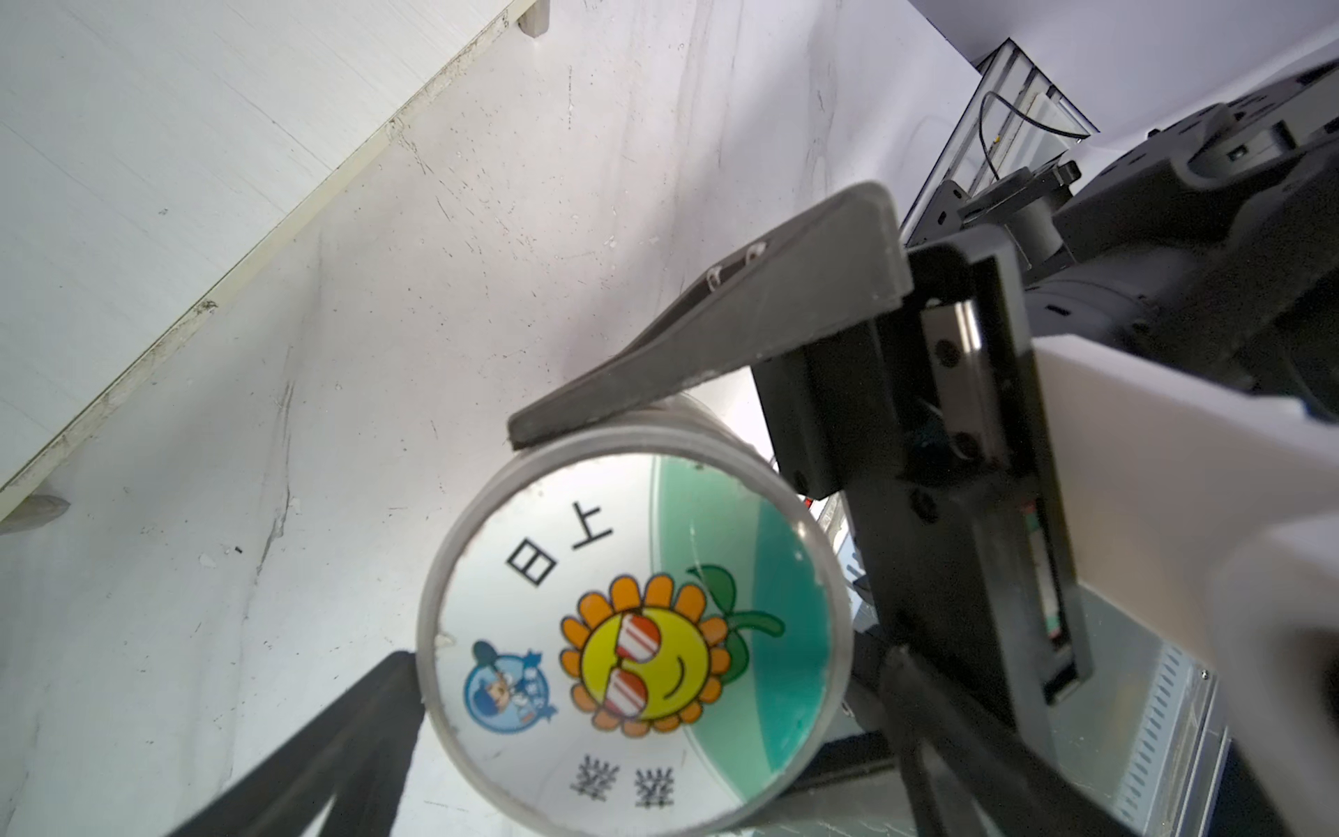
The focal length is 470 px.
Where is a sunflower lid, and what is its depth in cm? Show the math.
Position in the image: (639, 617)
Edge pixels: (420, 643), (849, 643)
Apparent size = 849 - 420 = 429 px
Actual size ~ 8.2 cm
Distance from the camera = focal length * actual size / apparent size = 470 * 8.2 / 429 = 9.0 cm
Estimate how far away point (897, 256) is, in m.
0.085
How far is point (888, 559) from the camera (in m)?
0.123
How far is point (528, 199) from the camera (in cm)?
37.4
